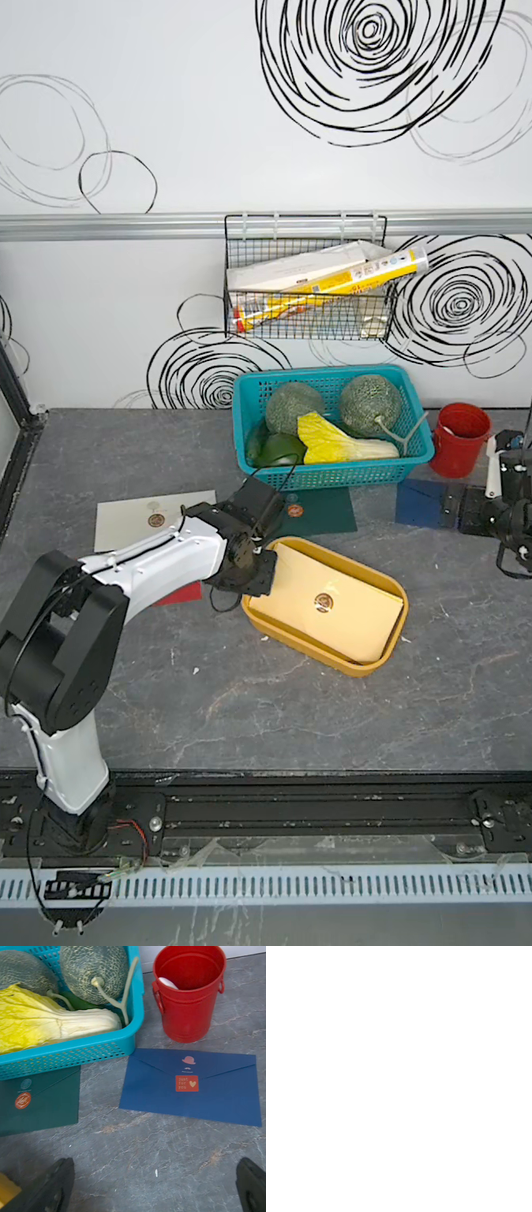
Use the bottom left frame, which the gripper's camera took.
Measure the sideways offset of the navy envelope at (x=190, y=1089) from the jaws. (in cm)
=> About 5.7 centimeters right.
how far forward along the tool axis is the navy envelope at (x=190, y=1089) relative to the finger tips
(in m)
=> 0.175 meters or so.
